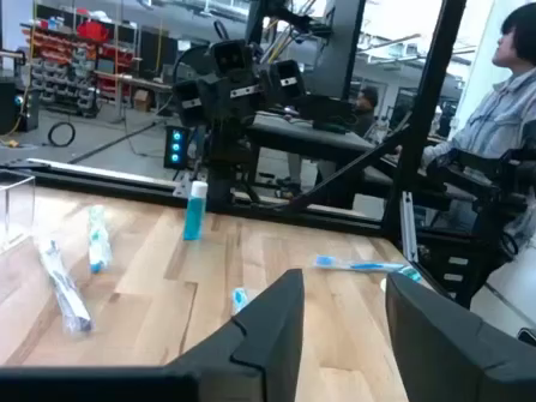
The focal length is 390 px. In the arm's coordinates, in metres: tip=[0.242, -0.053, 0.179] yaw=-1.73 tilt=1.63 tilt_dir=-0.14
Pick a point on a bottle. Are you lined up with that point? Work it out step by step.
Bottle: pixel (191, 228)
Spot straight below the gripper: below the image
Gap right in the image ≈ -0.136 m
Gap up in the image ≈ 0.368 m
Image right, in the arm's axes = (cos(yaw), sin(yaw)) = (cos(-1.73), sin(-1.73)) = (-0.159, -0.987)
Image up, in the arm's axes = (-sin(yaw), cos(yaw)) = (0.987, -0.159)
Move = gap right × image right + gap up × image up = -0.136 × (-0.159, -0.987) + 0.368 × (0.987, -0.159) = (0.385, 0.076) m
Goal = tip + move = (0.242, -0.053) + (0.385, 0.076) = (0.627, 0.023) m
Distance to move = √(0.385² + 0.076²) = 0.392 m
Lined up (within 0.02 m)? 0.392 ≥ 0.02, so no
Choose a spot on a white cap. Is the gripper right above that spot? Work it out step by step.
White cap: pixel (199, 191)
Spot straight below the gripper: below the image
Gap right in the image ≈ -0.134 m
Gap up in the image ≈ 0.376 m
Image right, in the arm's axes = (cos(yaw), sin(yaw)) = (cos(-1.73), sin(-1.73)) = (-0.159, -0.987)
Image up, in the arm's axes = (-sin(yaw), cos(yaw)) = (0.987, -0.159)
Move = gap right × image right + gap up × image up = -0.134 × (-0.159, -0.987) + 0.376 × (0.987, -0.159) = (0.392, 0.072) m
Goal = tip + move = (0.242, -0.053) + (0.392, 0.072) = (0.634, 0.019) m
Distance to move = √(0.392² + 0.072²) = 0.399 m
Lined up (within 0.02 m)? 0.399 ≥ 0.02, so no
